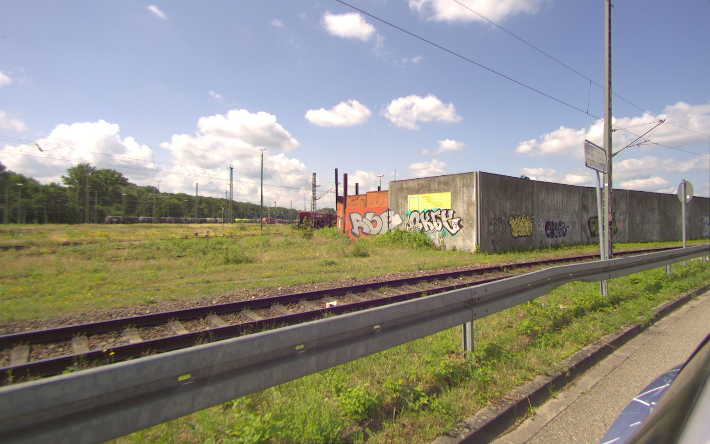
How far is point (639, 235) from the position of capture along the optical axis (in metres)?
28.5

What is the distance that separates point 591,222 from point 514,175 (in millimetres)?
10025

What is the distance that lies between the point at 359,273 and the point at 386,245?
9.71m

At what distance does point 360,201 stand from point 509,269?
13.9 meters

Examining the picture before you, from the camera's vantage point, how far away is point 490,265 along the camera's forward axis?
13417 millimetres

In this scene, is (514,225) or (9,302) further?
(514,225)

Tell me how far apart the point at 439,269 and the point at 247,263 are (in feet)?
21.7

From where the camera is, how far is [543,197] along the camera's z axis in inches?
882

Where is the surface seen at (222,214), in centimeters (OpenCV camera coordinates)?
(-2182, -57, 6252)

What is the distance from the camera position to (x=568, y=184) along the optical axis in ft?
79.2

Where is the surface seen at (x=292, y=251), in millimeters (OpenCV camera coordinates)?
(-2371, 1319, 15010)

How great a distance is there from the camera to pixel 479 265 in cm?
1328

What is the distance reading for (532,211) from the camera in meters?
21.6

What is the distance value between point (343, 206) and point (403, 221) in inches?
240

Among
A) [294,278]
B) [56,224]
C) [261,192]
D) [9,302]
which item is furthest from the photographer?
[56,224]

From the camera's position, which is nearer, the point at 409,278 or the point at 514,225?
the point at 409,278

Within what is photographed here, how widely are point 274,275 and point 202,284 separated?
2.39 metres

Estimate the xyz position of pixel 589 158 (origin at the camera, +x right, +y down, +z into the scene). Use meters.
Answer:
(3.87, -0.93, 5.94)

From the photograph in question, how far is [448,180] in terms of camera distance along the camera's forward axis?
64.3 ft

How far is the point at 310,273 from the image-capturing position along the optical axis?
11.6 m

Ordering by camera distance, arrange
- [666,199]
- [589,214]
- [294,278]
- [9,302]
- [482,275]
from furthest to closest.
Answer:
[666,199] → [589,214] → [482,275] → [294,278] → [9,302]

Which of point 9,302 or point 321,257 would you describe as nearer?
point 9,302

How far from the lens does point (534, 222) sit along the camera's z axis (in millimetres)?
21793
